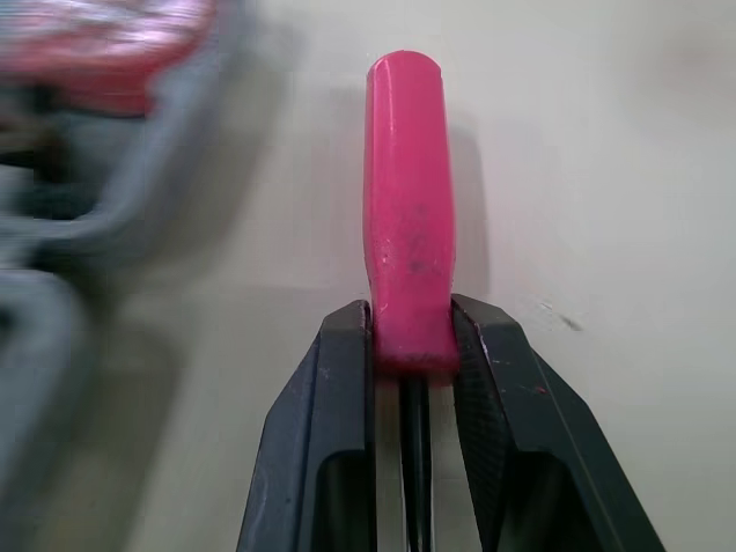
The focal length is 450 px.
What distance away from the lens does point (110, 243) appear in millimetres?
95

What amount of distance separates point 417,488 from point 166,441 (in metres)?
0.047

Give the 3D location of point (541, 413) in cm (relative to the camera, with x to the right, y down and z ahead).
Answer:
(2.4, 1.9, 6.2)

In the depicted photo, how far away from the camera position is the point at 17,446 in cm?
7.0

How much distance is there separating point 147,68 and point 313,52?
1.98 inches

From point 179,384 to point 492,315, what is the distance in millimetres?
62

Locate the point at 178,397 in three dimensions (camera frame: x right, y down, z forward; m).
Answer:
(-0.037, 0.024, 0.088)

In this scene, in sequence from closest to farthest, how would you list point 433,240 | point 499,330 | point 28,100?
point 499,330 < point 433,240 < point 28,100

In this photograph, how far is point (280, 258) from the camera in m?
0.105

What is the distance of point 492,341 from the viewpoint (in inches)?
2.88

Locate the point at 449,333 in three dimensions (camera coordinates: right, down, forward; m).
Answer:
(0.016, 0.011, 0.087)

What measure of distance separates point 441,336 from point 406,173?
0.130 feet

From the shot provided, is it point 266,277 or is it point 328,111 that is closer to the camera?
point 266,277

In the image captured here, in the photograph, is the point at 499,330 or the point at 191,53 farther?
the point at 191,53

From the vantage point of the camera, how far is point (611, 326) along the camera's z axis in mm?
100

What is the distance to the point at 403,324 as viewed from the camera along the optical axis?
8.7 centimetres

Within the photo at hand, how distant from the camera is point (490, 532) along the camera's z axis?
0.066 metres

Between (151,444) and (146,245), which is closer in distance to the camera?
(151,444)

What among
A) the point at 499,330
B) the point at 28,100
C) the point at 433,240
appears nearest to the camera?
the point at 499,330

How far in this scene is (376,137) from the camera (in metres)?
0.110

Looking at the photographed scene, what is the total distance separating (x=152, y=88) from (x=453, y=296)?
0.095m

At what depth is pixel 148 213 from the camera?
0.102 m

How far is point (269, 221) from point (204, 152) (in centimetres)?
2.9
